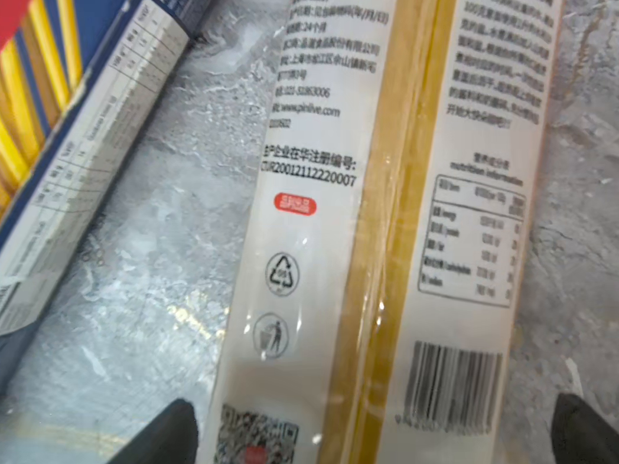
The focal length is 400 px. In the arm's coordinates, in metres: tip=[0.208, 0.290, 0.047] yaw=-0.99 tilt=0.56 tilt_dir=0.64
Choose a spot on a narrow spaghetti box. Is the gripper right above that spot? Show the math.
Narrow spaghetti box: at (13, 32)
Spot straight below the gripper: (365, 411)
Gap right in the picture ≈ -0.085 m
Gap up in the picture ≈ 0.087 m
Picture right, in the arm's axes = (cos(yaw), sin(yaw)) = (cos(-0.99), sin(-0.99)) = (0.549, -0.836)
Picture up, in the arm's axes = (-sin(yaw), cos(yaw)) = (0.836, 0.549)
Move = gap right · picture right + gap up · picture up = -0.085 · (0.549, -0.836) + 0.087 · (0.836, 0.549) = (0.026, 0.119) m
Goal = tip + move = (0.208, 0.290) + (0.026, 0.119) = (0.234, 0.409) m
Distance to move = √(0.026² + 0.119²) = 0.122 m
Lined up (within 0.02 m)? 0.122 ≥ 0.02, so no
